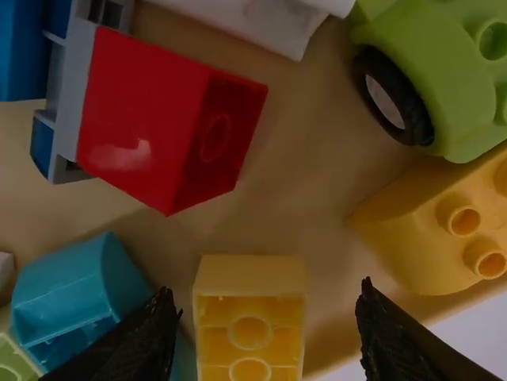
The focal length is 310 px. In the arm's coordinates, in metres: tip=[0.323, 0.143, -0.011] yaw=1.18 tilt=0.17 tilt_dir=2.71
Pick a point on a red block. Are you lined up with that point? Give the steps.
Red block: pixel (150, 127)
Spot straight below the gripper: (261, 305)
Error right in the picture ≈ -0.023 m
Error up in the picture ≈ 0.054 m
Picture right, in the arm's axes = (cos(yaw), sin(yaw)) = (cos(1.18), sin(1.18)) = (0.381, 0.925)
Picture up, in the arm's axes = (-sin(yaw), cos(yaw)) = (-0.925, 0.381)
Move = error right × picture right + error up × picture up = -0.023 × (0.381, 0.925) + 0.054 × (-0.925, 0.381) = (-0.059, -0.001) m
Target = tip + move = (0.323, 0.143) + (-0.059, -0.001) = (0.264, 0.142) m
Distance to move = √((-0.059)² + (-0.001)²) = 0.059 m
Lined up (within 0.02 m)? 0.059 ≥ 0.02, so no
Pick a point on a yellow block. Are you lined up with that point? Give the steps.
Yellow block: pixel (249, 317)
Spot straight below the gripper: (261, 305)
Error right in the picture ≈ -0.003 m
Error up in the picture ≈ 0.000 m
Picture right, in the arm's axes = (cos(yaw), sin(yaw)) = (cos(1.18), sin(1.18)) = (0.381, 0.925)
Picture up, in the arm's axes = (-sin(yaw), cos(yaw)) = (-0.925, 0.381)
Move = error right × picture right + error up × picture up = -0.003 × (0.381, 0.925) + 0.000 × (-0.925, 0.381) = (-0.001, -0.003) m
Target = tip + move = (0.323, 0.143) + (-0.001, -0.003) = (0.322, 0.140) m
Distance to move = √((-0.001)² + (-0.003)²) = 0.003 m
Lined up (within 0.02 m)? 0.003 < 0.02, so yes
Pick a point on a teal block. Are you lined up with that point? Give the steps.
Teal block: pixel (80, 294)
Spot straight below the gripper: (261, 305)
Error right in the picture ≈ -0.052 m
Error up in the picture ≈ 0.007 m
Picture right, in the arm's axes = (cos(yaw), sin(yaw)) = (cos(1.18), sin(1.18)) = (0.381, 0.925)
Picture up, in the arm's axes = (-sin(yaw), cos(yaw)) = (-0.925, 0.381)
Move = error right × picture right + error up × picture up = -0.052 × (0.381, 0.925) + 0.007 × (-0.925, 0.381) = (-0.026, -0.045) m
Target = tip + move = (0.323, 0.143) + (-0.026, -0.045) = (0.297, 0.098) m
Distance to move = √((-0.026)² + (-0.045)²) = 0.052 m
Lined up (within 0.02 m)? 0.052 ≥ 0.02, so no
